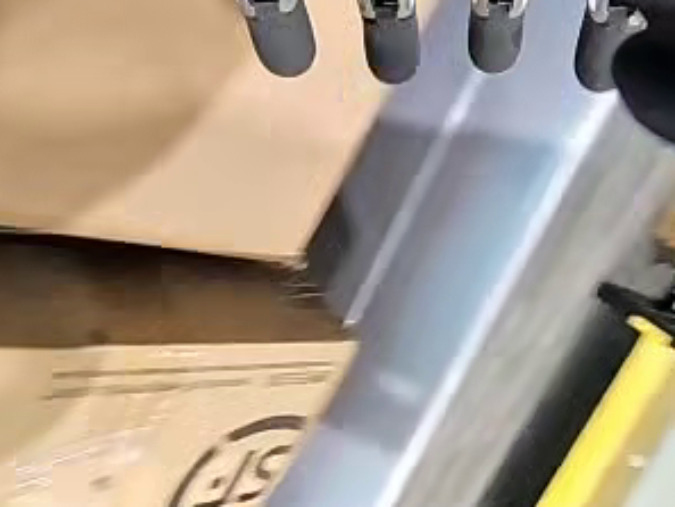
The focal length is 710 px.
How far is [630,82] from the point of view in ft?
0.223

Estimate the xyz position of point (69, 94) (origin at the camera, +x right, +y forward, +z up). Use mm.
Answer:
(-91, 258, 55)

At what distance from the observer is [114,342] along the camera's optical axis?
0.284m

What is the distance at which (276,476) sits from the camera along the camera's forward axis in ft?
1.350

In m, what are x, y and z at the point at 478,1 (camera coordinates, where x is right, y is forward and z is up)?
(0.033, 0.161, 0.059)

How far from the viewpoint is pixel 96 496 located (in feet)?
1.053

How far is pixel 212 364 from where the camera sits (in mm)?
320

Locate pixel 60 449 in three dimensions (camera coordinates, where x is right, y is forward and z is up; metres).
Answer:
(-0.104, 0.294, -0.074)

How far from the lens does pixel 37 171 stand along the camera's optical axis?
268mm

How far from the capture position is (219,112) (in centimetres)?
30.0

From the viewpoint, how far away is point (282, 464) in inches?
16.19

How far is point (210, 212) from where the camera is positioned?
1.075 feet
